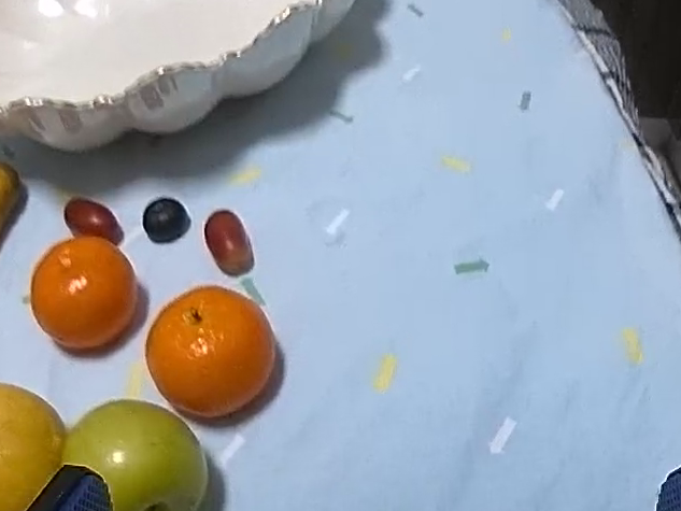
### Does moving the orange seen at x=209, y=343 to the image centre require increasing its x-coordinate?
Yes

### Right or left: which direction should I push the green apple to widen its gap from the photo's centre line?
Left

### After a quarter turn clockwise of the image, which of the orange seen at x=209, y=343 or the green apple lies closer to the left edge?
The green apple

